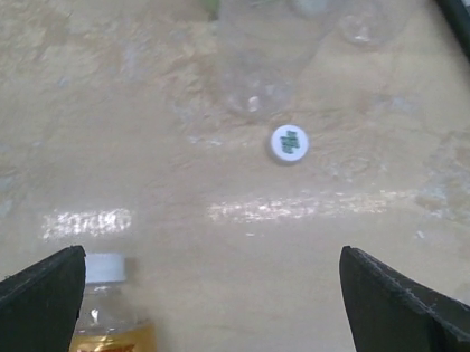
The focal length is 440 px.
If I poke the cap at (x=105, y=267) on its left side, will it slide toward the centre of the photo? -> yes
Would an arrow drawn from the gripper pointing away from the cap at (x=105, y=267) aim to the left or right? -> right
